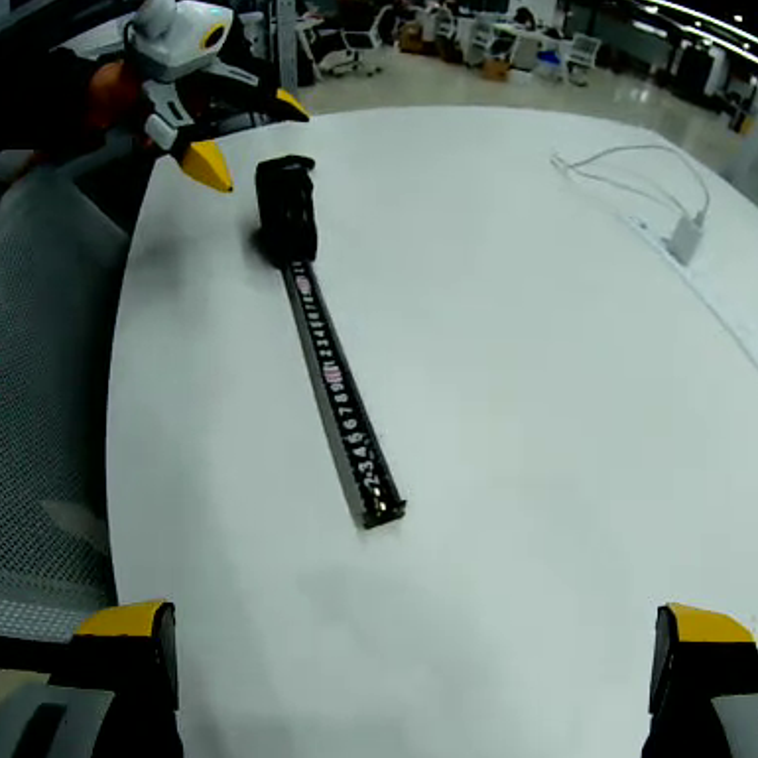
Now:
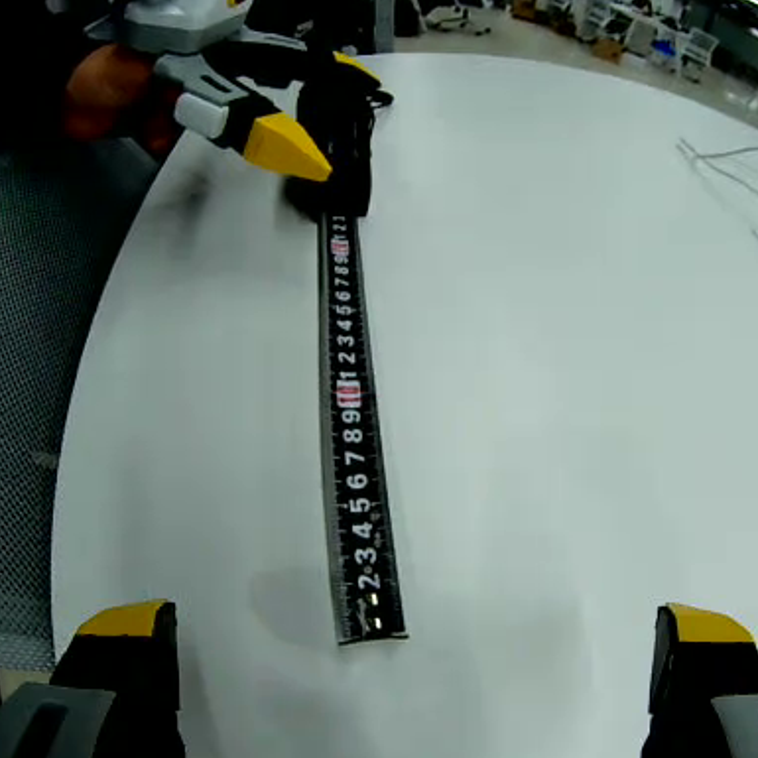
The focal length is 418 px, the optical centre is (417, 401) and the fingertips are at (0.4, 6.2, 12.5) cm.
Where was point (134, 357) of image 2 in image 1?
[151, 390]
